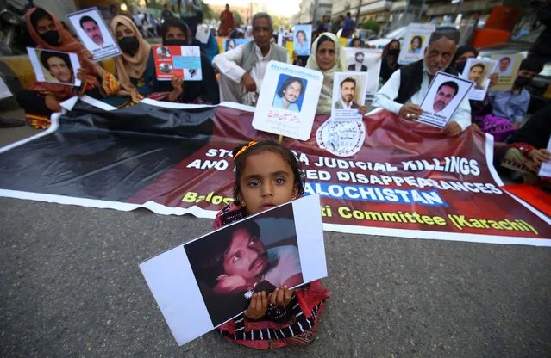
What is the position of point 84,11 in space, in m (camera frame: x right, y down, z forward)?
(-2.09, -1.84, 2.78)

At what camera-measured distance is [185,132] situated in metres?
3.09

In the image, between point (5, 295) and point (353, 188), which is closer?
point (5, 295)

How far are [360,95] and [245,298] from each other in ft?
7.81

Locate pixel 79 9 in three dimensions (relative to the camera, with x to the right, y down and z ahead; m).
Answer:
(-6.87, -5.98, 8.88)

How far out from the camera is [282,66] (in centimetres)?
252

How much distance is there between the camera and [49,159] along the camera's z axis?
2574mm

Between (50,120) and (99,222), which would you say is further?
(50,120)

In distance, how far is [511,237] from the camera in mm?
1967

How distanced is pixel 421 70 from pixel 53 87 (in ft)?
15.2

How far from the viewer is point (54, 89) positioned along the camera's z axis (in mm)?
3357

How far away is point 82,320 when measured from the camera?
1.27m

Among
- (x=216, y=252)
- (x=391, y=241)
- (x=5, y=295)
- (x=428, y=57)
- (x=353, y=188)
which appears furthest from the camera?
(x=428, y=57)

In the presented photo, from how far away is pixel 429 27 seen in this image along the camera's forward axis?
5.04 m

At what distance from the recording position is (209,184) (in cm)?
237

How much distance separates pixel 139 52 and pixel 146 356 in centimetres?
364

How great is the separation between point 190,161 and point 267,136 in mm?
900

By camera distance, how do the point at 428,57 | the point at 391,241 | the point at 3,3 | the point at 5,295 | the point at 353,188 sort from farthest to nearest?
the point at 3,3, the point at 428,57, the point at 353,188, the point at 391,241, the point at 5,295

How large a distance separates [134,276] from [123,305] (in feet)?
0.60

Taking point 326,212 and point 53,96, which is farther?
point 53,96

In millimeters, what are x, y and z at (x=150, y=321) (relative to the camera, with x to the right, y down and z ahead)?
(-634, 724, 1283)

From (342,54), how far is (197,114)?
193 cm

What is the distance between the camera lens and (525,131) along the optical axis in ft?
9.38
